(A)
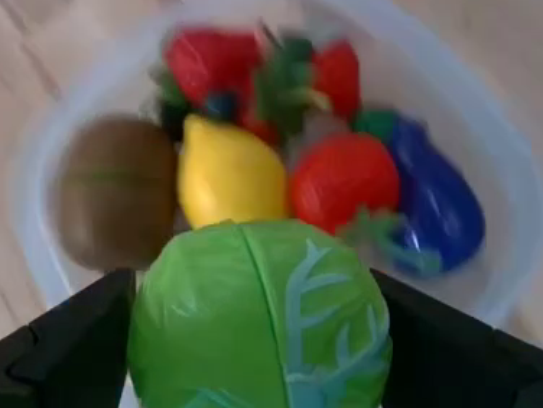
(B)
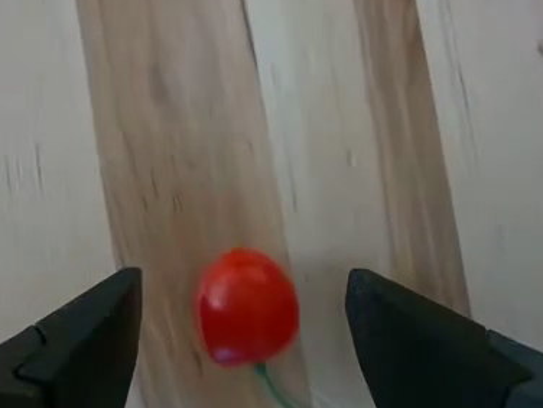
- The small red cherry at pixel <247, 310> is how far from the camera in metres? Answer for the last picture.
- Roughly 0.096 m
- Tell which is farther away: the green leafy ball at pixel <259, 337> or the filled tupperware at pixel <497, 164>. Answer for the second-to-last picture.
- The filled tupperware
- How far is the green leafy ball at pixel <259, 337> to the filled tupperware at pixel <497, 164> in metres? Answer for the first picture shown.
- Roughly 0.162 m
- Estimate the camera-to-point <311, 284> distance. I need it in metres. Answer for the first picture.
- Roughly 0.077 m
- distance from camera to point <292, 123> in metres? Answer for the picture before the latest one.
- Roughly 0.181 m
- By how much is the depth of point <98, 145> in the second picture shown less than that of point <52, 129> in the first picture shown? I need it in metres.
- 0.113 m
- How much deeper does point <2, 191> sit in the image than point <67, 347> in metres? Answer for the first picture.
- Roughly 0.154 m
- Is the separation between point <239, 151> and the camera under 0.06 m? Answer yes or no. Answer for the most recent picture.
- No
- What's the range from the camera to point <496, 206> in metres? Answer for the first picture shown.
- Roughly 0.197 m
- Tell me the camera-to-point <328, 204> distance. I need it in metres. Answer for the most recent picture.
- Roughly 0.116 m
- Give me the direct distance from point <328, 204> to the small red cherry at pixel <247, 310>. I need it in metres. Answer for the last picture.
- Roughly 0.035 m
